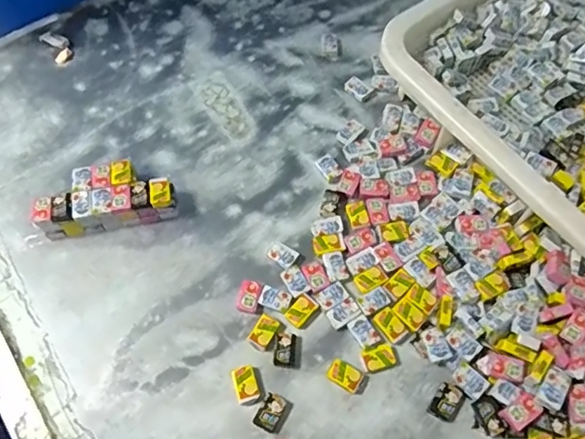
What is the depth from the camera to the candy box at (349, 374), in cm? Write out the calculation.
Edge pixels: (329, 365), (364, 388)
True size parallel to the image plane ≈ 3.3 cm
Size in the image = √((364 − 329)² + (388 − 365)²) = 42 px
Focal length ≈ 530 px
Depth = focal length × true size / size in the image = 530 × 3.3 / 42 = 41.6 cm
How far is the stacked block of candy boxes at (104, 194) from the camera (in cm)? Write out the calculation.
Edge pixels: (31, 211), (174, 185)
True size parallel to the image plane ≈ 13.0 cm
Size in the image = √((174 − 31)² + (211 − 185)²) = 145 px
Depth = focal length × true size / size in the image = 530 × 13.0 / 145 = 47.5 cm
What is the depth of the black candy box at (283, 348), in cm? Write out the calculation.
Edge pixels: (284, 332), (284, 367)
True size parallel to the image plane ≈ 2.8 cm
Size in the image = 367 − 332 = 35 px
Depth = focal length × true size / size in the image = 530 × 2.8 / 35 = 42.4 cm
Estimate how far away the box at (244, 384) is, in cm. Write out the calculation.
Edge pixels: (241, 366), (251, 401)
True size parallel to the image plane ≈ 2.9 cm
Size in the image = √((251 − 241)² + (401 − 366)²) = 36 px
Depth = focal length × true size / size in the image = 530 × 2.9 / 36 = 42.7 cm
